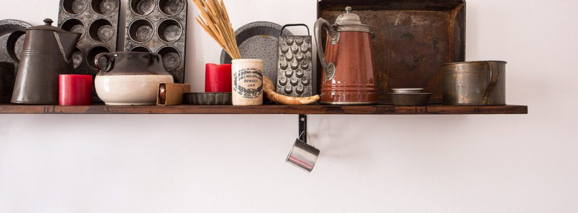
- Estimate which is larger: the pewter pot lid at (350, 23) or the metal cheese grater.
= metal cheese grater
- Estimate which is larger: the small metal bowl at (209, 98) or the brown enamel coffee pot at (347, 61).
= brown enamel coffee pot
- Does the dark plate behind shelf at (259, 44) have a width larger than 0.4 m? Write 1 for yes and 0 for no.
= 0
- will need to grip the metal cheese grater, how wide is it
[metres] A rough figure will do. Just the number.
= 0.10
